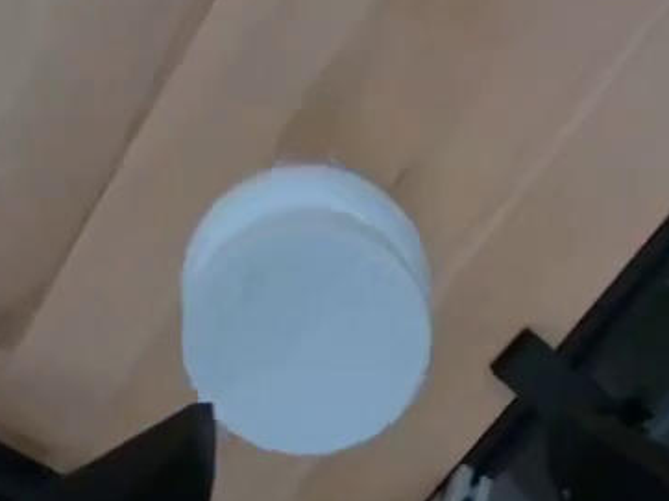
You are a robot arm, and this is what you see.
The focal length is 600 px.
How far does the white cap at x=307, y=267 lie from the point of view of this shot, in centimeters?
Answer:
12.8
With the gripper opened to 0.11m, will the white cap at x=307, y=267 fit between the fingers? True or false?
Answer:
true
